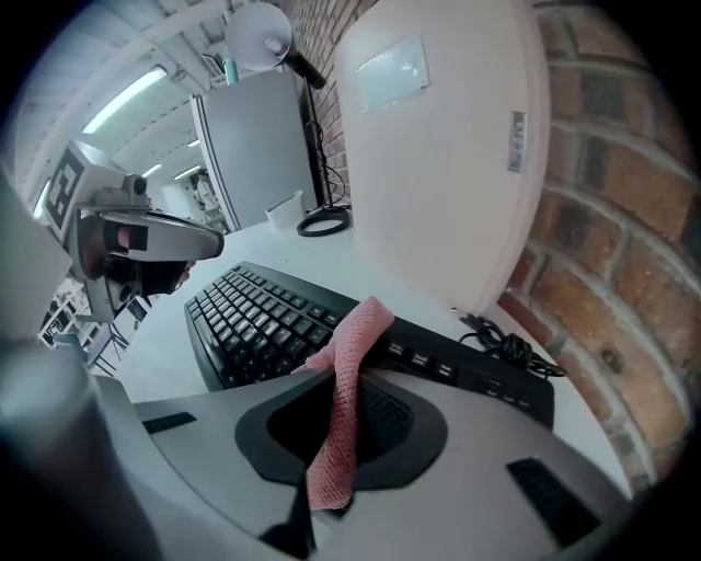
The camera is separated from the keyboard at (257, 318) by 0.164 m.
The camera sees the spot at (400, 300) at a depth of 0.190 m.
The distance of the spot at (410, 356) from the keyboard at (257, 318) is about 0.153 m.
